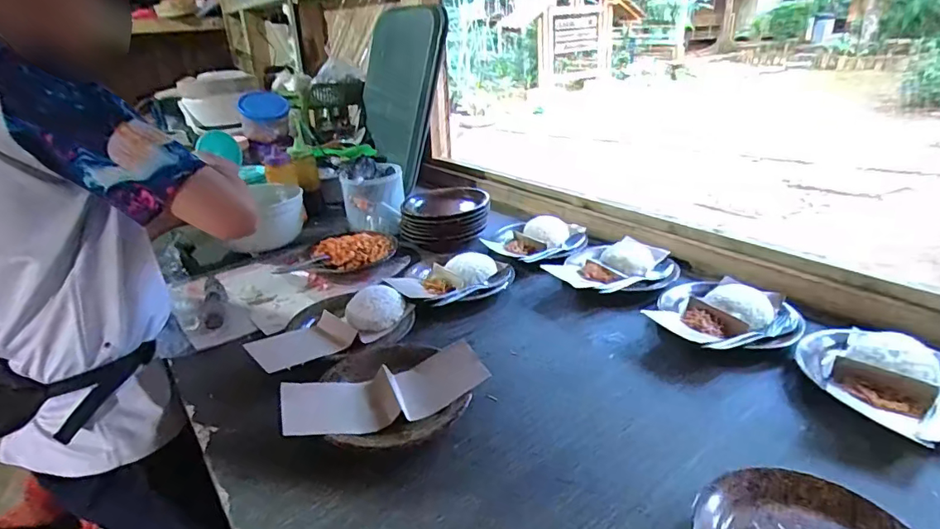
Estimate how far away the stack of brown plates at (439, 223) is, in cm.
112.9
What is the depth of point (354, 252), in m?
0.990
